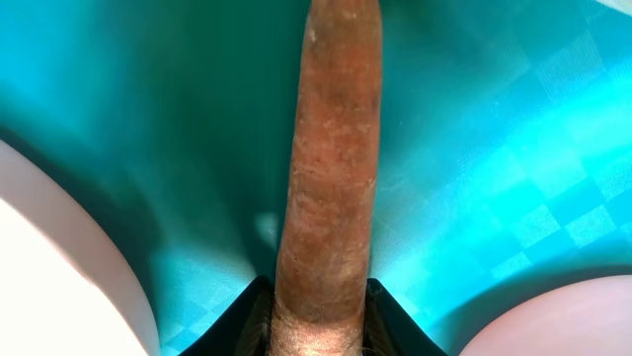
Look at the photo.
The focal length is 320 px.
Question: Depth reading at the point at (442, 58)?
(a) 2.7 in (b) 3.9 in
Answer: (a)

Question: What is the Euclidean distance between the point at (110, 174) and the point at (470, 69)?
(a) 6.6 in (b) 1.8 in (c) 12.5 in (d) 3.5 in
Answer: (d)

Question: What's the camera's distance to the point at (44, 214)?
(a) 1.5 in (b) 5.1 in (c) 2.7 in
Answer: (c)

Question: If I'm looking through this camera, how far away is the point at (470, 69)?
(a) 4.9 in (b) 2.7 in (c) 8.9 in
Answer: (b)

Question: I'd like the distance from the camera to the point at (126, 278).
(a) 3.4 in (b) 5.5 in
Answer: (a)

